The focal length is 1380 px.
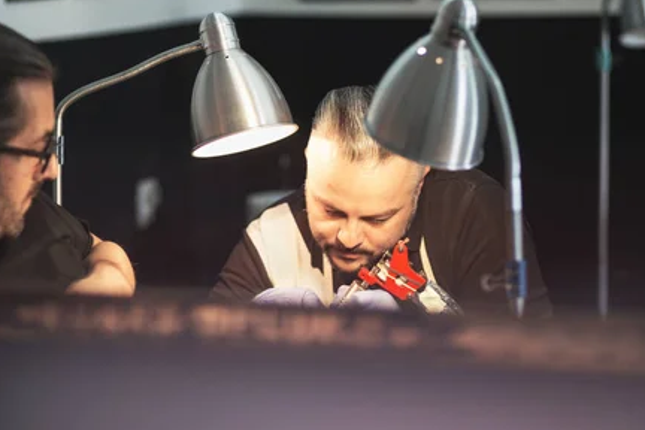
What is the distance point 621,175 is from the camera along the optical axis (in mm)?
5324

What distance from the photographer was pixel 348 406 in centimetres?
95

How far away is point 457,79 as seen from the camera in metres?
1.63

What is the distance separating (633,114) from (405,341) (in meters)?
4.62

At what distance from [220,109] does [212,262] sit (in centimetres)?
88

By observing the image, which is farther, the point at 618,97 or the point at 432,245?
the point at 618,97

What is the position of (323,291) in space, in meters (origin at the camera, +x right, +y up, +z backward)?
(0.00, -0.14, -2.52)

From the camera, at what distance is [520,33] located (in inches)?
211

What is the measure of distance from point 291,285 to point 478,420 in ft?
5.35

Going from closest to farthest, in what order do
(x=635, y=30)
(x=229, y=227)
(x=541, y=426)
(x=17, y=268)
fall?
1. (x=541, y=426)
2. (x=17, y=268)
3. (x=229, y=227)
4. (x=635, y=30)

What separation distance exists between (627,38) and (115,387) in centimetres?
409

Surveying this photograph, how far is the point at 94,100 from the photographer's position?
3554 mm

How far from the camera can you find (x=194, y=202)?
437cm

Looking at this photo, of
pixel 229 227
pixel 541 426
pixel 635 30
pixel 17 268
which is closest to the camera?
pixel 541 426

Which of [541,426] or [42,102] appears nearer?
[541,426]

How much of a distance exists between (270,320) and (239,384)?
7cm

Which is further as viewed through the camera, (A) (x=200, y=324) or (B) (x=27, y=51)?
(B) (x=27, y=51)

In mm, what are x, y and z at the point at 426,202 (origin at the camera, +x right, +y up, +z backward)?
(184, 23, -2463)

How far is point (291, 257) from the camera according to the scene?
100 inches

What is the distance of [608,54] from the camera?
523 cm

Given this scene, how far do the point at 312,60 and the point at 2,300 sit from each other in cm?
368

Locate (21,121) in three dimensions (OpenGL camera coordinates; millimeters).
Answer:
(-548, 170, -2504)

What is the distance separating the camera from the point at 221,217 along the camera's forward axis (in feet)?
12.4
